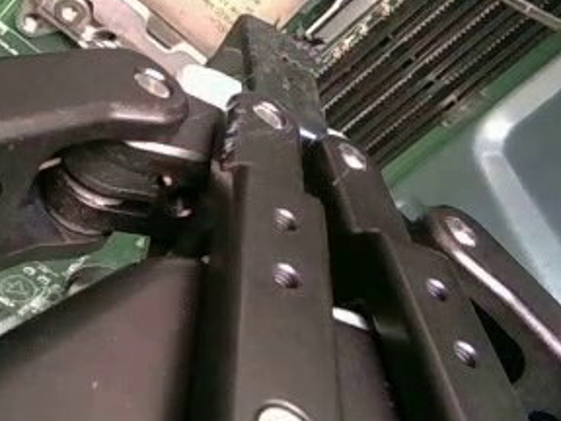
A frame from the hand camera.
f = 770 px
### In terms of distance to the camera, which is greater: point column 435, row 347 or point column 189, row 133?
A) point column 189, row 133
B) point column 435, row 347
A

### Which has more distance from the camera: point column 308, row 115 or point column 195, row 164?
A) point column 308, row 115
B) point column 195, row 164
A

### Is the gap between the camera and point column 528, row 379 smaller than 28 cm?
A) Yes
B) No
A

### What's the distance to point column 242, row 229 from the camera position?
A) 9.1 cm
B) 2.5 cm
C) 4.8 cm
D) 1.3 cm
A

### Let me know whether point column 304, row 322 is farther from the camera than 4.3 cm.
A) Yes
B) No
A

